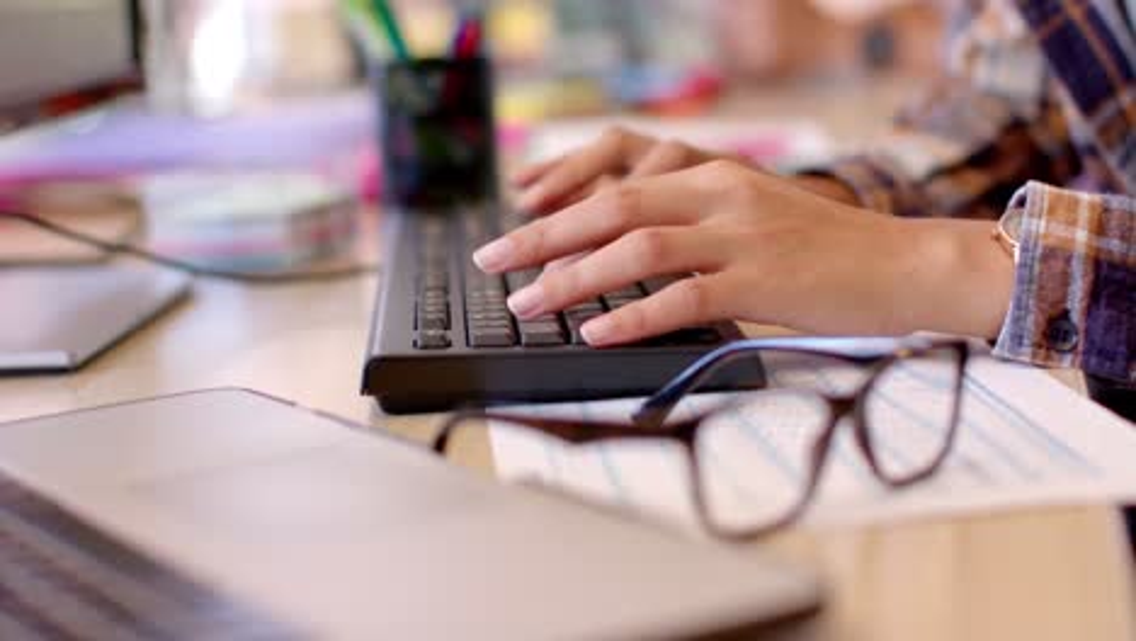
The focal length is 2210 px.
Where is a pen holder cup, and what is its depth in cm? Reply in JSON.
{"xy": [438, 132], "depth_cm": 131.4}
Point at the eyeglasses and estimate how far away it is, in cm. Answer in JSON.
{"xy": [782, 421], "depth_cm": 76.1}
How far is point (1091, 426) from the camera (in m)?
0.752
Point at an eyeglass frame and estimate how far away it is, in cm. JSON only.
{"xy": [726, 355], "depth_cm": 76.4}
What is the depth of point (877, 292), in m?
0.853
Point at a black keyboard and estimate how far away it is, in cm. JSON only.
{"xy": [491, 343], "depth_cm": 81.7}
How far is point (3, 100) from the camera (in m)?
1.000
